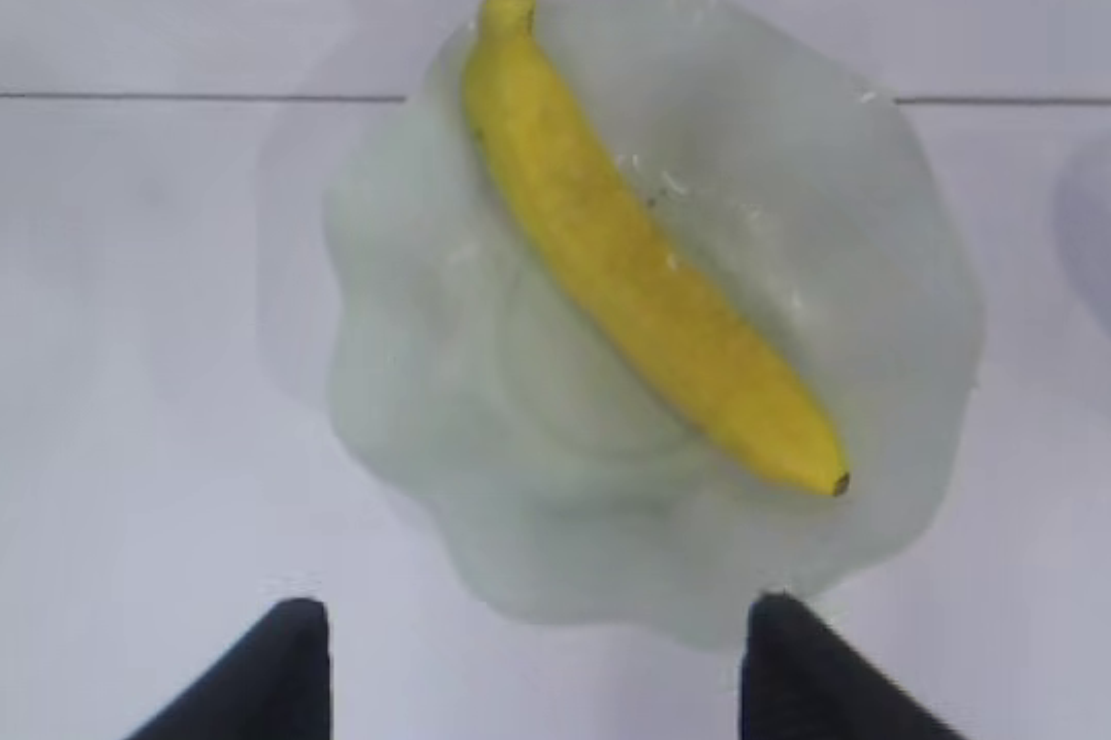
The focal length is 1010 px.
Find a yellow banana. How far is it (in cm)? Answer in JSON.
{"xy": [644, 271], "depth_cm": 33.9}
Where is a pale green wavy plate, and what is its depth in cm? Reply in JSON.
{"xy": [417, 417], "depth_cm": 34.9}
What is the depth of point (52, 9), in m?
0.35
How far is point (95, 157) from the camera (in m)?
0.35
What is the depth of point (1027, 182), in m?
0.39
